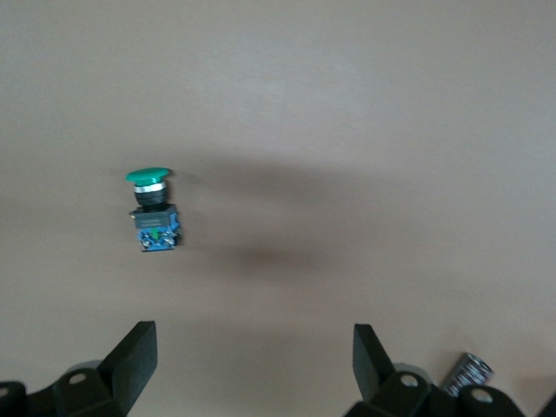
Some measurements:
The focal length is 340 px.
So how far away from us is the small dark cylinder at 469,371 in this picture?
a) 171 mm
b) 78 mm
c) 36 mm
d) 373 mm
d)
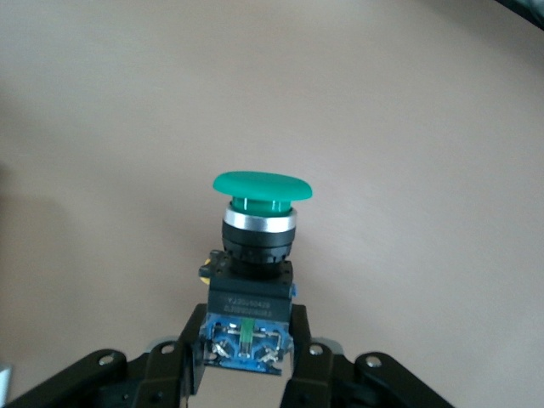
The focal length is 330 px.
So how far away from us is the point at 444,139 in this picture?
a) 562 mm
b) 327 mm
b)
